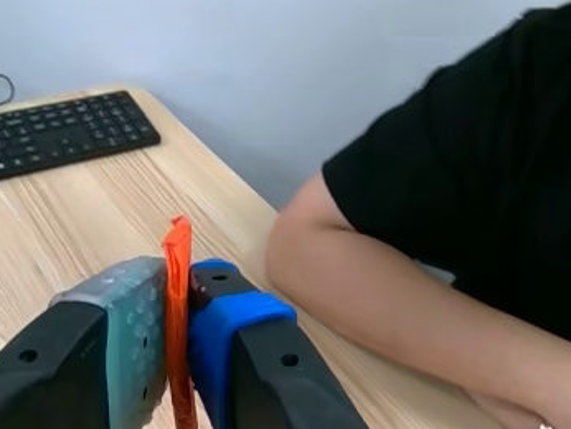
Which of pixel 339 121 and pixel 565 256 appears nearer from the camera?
pixel 565 256

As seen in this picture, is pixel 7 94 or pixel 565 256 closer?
pixel 565 256

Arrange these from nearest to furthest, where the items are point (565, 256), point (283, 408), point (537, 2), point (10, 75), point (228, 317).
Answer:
point (283, 408) → point (228, 317) → point (565, 256) → point (537, 2) → point (10, 75)

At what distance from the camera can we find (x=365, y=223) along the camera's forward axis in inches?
21.94

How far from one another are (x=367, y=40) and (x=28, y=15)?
44.6 centimetres

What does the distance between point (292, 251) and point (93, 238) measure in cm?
21.3

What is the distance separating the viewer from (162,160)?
0.77m

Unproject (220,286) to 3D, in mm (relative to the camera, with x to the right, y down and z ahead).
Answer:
(-12, 13, 113)

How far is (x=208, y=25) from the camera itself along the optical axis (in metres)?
0.85

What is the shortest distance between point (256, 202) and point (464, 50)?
0.34m

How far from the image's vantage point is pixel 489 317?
0.52 meters

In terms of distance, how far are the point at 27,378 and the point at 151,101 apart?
0.83 m

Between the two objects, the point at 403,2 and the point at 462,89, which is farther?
the point at 403,2

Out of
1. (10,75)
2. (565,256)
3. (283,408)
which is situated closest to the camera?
(283,408)

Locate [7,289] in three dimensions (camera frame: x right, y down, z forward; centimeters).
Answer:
(-25.5, 6.9, 57.4)

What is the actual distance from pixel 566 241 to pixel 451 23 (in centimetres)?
41.1

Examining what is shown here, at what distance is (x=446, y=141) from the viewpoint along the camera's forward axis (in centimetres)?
52.2

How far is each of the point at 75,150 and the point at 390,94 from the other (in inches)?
16.35

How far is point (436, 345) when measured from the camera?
20.73 inches

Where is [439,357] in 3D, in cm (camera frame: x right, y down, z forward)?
(12.5, 11.7, 52.8)

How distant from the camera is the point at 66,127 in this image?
30.49 inches

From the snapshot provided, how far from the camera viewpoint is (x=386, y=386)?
548 mm

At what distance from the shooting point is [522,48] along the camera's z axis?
498mm
